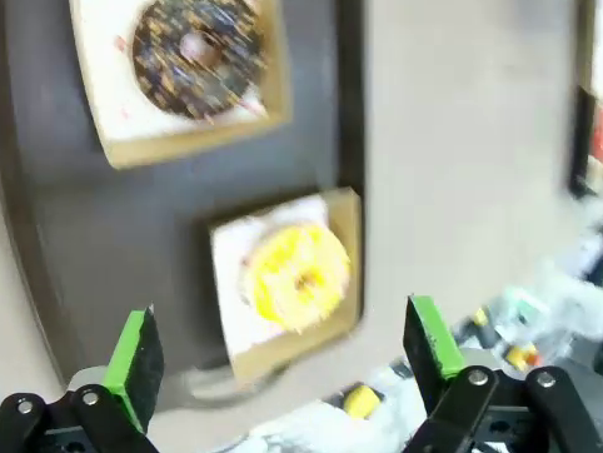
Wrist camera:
Turning the camera which way, left or right, would succeed in moving the chocolate donut at column 198, row 39 toward the centre of the frame?
Answer: left
In the camera's view, should the gripper head right or left to get from the yellow donut at column 295, row 280 to the chocolate donut at column 198, row 39?
Answer: left
